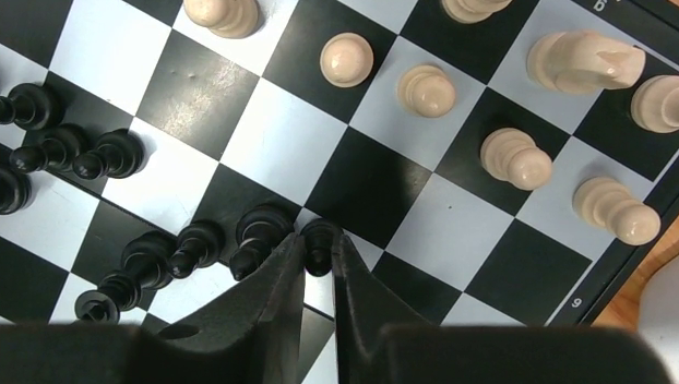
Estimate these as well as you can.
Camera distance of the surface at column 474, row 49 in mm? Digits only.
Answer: 142
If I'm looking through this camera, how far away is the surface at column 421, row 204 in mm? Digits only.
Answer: 156
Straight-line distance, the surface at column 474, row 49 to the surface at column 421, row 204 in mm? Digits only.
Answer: 51
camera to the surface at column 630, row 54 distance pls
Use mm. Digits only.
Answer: 106
